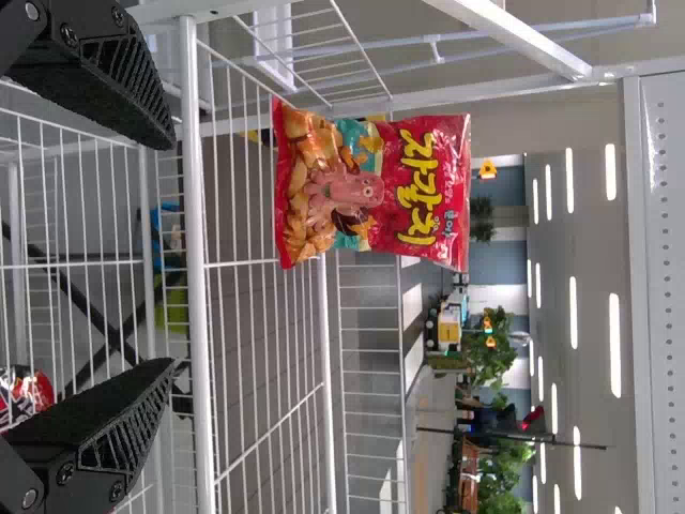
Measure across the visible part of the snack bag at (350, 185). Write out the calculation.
True span ≈ 21.8 cm
Opposite edges: (276, 184), (469, 187)
Apparent span = √((469 - 276)² + (187 - 184)²) = 193 px
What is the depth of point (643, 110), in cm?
42.6
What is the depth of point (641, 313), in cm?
43.0
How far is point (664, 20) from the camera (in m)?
1.251
